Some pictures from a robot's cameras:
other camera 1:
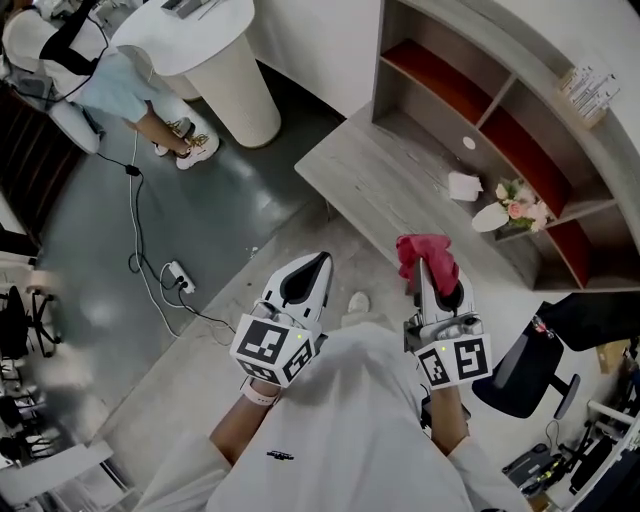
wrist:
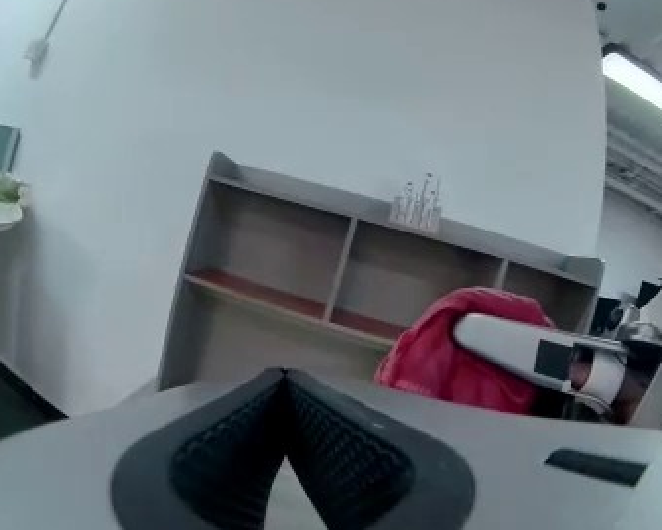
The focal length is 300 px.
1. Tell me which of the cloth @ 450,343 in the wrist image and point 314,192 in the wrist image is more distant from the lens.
point 314,192 in the wrist image
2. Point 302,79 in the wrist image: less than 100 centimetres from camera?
yes
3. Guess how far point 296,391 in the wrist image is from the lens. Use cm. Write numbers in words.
ten centimetres
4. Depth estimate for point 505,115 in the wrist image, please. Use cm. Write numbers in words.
sixty-seven centimetres
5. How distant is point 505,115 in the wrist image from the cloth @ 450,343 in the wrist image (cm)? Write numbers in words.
seventy-five centimetres
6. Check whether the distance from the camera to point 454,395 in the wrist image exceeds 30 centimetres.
no
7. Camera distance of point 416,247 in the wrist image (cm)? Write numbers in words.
seventy centimetres
